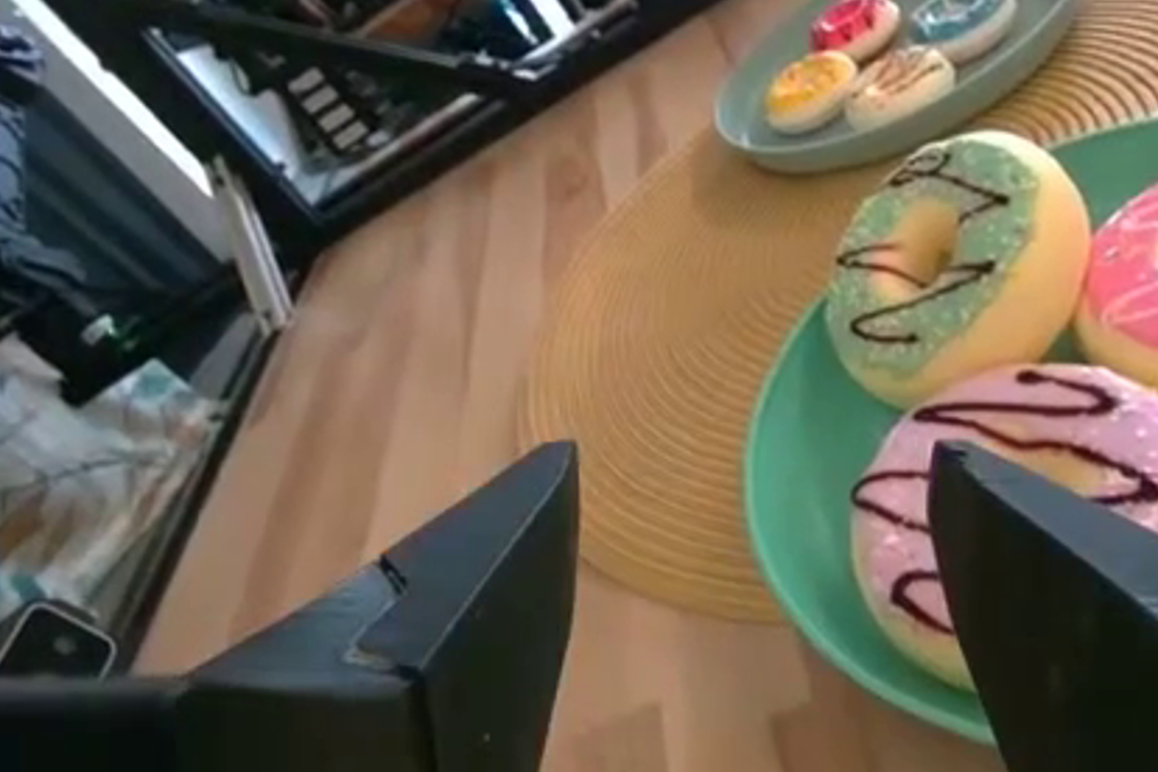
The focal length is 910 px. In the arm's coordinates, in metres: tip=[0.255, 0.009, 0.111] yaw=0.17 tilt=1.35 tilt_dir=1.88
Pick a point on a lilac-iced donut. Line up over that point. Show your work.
Lilac-iced donut: pixel (1111, 432)
Spot straight below the gripper: below the picture
Error right in the picture: about 0.041 m
Error up in the picture: about 0.069 m
Picture right, in the arm's axes = (cos(yaw), sin(yaw)) = (cos(0.17), sin(0.17)) = (0.986, 0.169)
Picture up, in the arm's axes = (-sin(yaw), cos(yaw)) = (-0.169, 0.986)
Move = error right * picture right + error up * picture up = 0.041 * (0.986, 0.169) + 0.069 * (-0.169, 0.986) = (0.029, 0.075) m
Target = tip + move = (0.255, 0.009) + (0.029, 0.075) = (0.284, 0.084) m
Length of the move = sqrt(0.029^2 + 0.075^2) = 0.080 m
Lined up to begin with (within 0.02 m)? 0.080 >= 0.02, so no
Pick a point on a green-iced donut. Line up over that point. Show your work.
Green-iced donut: pixel (955, 258)
Spot straight below the gripper: below the picture
Error right in the picture: about 0.028 m
Error up in the picture: about 0.135 m
Picture right, in the arm's axes = (cos(yaw), sin(yaw)) = (cos(0.17), sin(0.17)) = (0.986, 0.169)
Picture up, in the arm's axes = (-sin(yaw), cos(yaw)) = (-0.169, 0.986)
Move = error right * picture right + error up * picture up = 0.028 * (0.986, 0.169) + 0.135 * (-0.169, 0.986) = (0.005, 0.138) m
Target = tip + move = (0.255, 0.009) + (0.005, 0.138) = (0.260, 0.147) m
Length of the move = sqrt(0.005^2 + 0.138^2) = 0.138 m
Lined up to begin with (within 0.02 m)? 0.138 >= 0.02, so no
